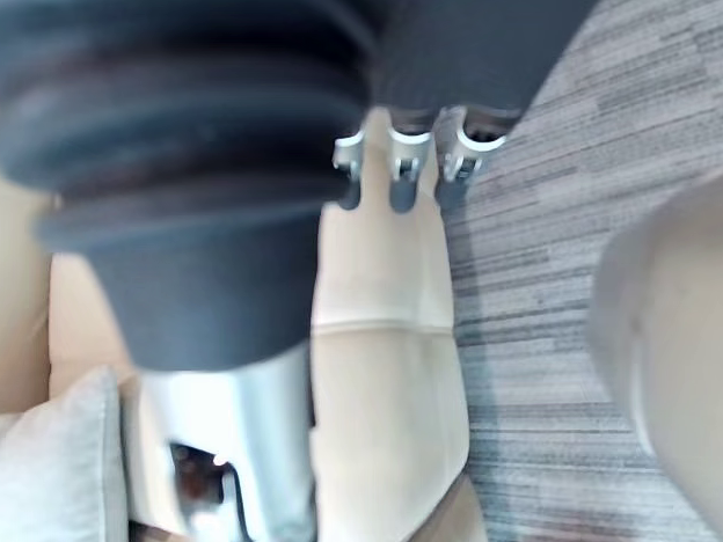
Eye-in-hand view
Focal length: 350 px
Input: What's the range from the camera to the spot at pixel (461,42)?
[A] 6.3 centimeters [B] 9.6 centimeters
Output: A
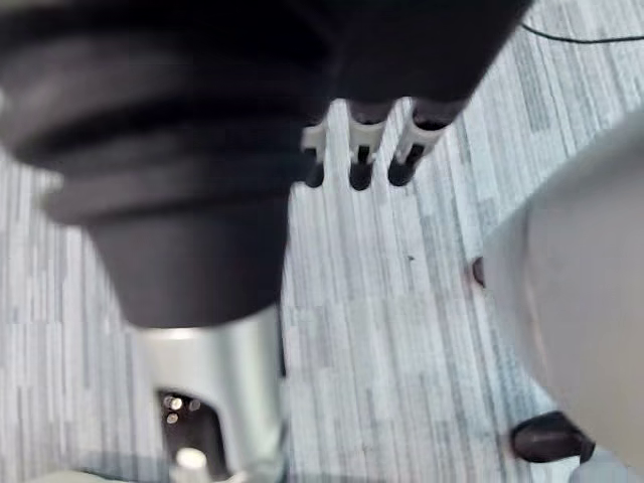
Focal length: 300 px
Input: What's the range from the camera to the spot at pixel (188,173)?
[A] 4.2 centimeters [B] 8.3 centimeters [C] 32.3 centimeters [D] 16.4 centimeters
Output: A
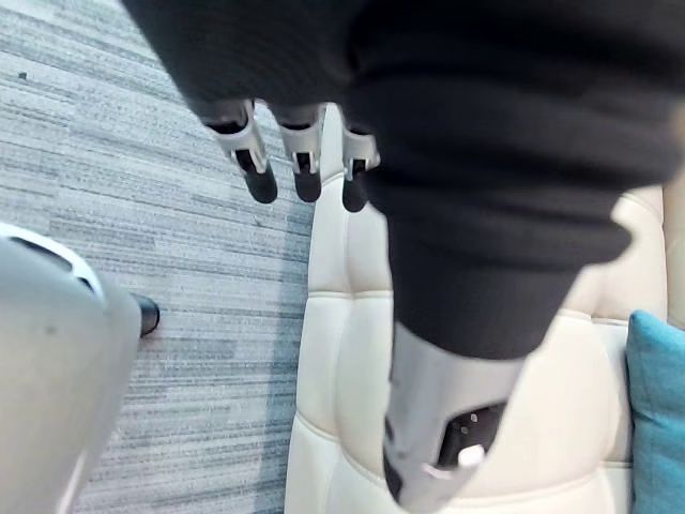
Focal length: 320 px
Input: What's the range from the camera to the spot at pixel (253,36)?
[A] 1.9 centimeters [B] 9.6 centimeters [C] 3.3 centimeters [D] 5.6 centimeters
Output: D
